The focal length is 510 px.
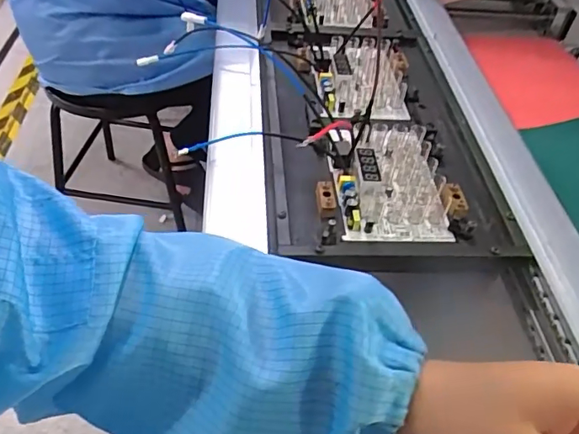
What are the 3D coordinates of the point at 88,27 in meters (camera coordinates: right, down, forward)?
(-0.353, -0.334, 0.891)

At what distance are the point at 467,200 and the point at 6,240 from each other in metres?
0.35

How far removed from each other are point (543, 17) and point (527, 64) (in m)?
0.19

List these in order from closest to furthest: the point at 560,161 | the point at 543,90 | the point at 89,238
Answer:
the point at 89,238 < the point at 560,161 < the point at 543,90

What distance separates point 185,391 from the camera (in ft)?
0.85

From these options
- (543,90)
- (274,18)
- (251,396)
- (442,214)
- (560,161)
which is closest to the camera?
(251,396)

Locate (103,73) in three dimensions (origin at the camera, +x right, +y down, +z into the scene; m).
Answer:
(-0.343, -0.265, 0.936)

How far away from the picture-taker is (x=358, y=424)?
218mm

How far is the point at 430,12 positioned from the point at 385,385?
1.858ft

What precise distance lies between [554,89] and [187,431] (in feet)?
2.35

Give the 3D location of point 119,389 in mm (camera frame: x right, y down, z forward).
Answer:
(-89, 91, 267)

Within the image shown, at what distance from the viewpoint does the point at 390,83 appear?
1.760 ft

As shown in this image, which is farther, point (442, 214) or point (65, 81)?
point (65, 81)

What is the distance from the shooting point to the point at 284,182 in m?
0.44

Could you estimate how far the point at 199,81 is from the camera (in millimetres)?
961

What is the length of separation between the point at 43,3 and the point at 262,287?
2.704 ft

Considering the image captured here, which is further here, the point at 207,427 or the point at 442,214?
the point at 442,214

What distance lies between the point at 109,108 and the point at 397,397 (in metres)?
0.93

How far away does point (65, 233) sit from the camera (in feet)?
0.90

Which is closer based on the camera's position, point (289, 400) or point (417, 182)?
point (289, 400)

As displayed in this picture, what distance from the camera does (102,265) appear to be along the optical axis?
264 millimetres

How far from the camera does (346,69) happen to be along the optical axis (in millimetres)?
544

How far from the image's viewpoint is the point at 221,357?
25.0 centimetres
